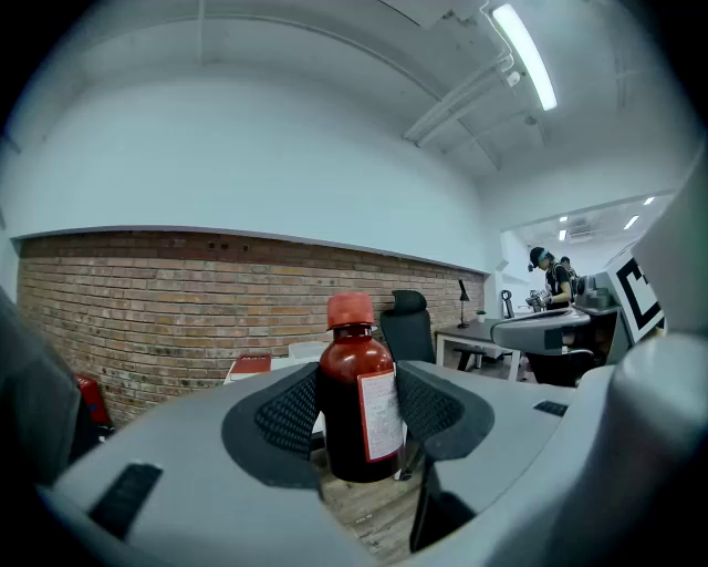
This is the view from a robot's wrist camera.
how far the surface at <318, 254> from the surface at <386, 301>
Answer in meters. Reply in plain English. -> I'd say 0.60 metres.
The surface at <462, 292> — depth? Answer in meters. Reply in plain English. -> I'd estimate 1.55 metres.
How far away does the surface at <324, 297> sit from the point where this was shot? Answer in meters. Reply in plain English. -> That's 1.00 metres.
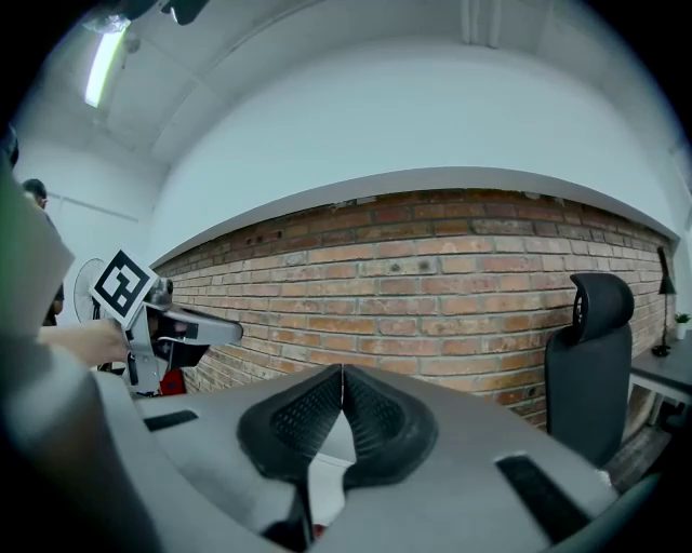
how far the surface at <287, 349> from the surface at <281, 156>
Answer in meters. Reply in plain English. -> I'd say 0.69 metres.
The surface at <446, 152> — depth? Answer in meters. Reply in plain English. -> I'd estimate 0.31 metres.
How far away does the surface at <328, 143> sit from the point where this was shot? Answer in meters. Reply in plain English. -> That's 0.42 metres.
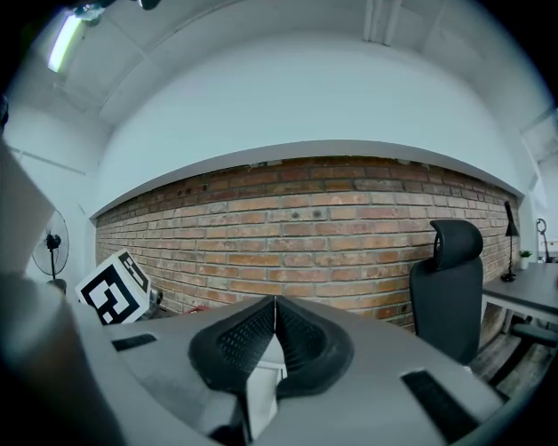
how far the surface at <380, 146> from the surface at <342, 138>
Answer in meters. Reply in plain English. -> I'd say 0.15 metres.
The surface at <181, 131> — depth? Answer in meters. Reply in plain English. -> I'd estimate 0.51 metres.
How far away does the surface at <317, 256> sit from the point where this was shot? Answer in meters. Reply in plain English. -> That's 0.47 metres.
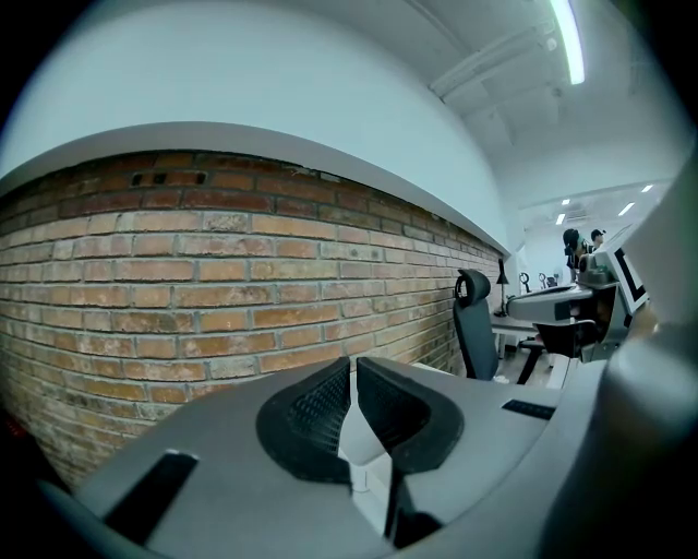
how far the surface at <284, 347> from the surface at <328, 304>
Answer in meters. Reply in plain English. -> I'd say 0.16 metres.
The surface at <284, 200> — depth? Answer in meters. Reply in plain English. -> I'd estimate 0.39 metres.
How far away does the surface at <275, 298> sit from the point where this was shot? Answer in meters. Reply in plain English. -> That's 0.37 metres.
